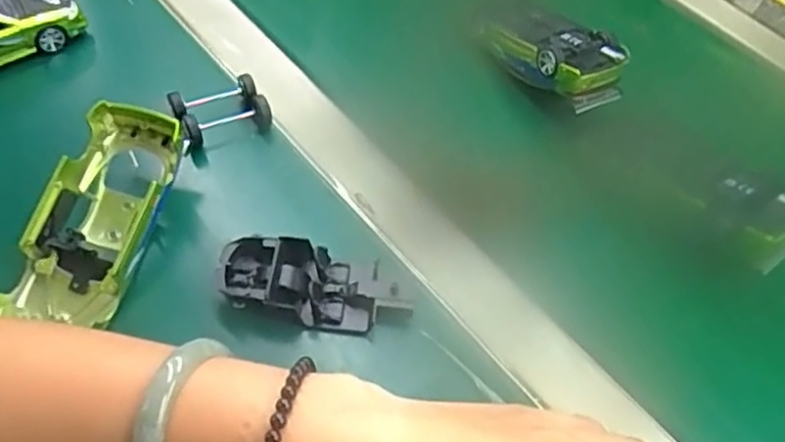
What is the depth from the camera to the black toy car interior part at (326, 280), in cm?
36.6
